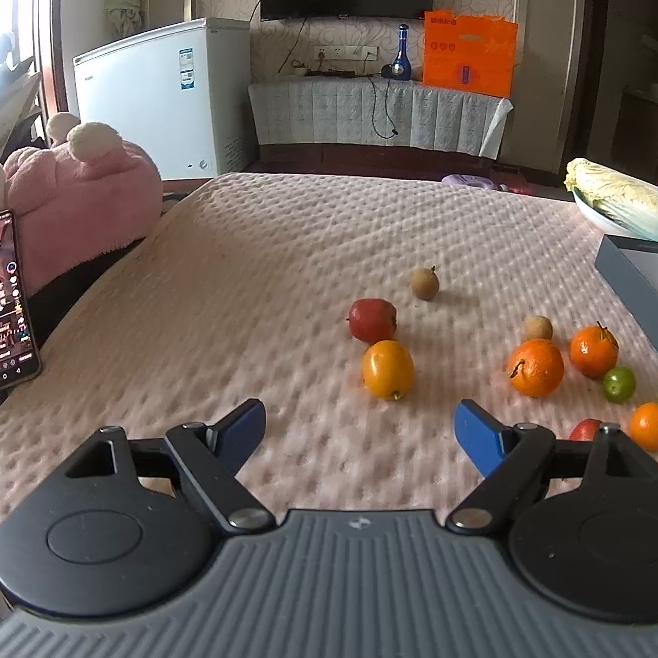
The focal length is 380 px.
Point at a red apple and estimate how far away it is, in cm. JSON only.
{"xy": [372, 318], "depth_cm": 26.1}
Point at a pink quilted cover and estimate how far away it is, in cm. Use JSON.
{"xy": [229, 307], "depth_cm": 30.0}
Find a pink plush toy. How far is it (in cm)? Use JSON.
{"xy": [85, 197], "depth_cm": 28.4}
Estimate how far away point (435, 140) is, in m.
1.61
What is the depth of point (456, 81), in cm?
143.7
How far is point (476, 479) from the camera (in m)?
0.19
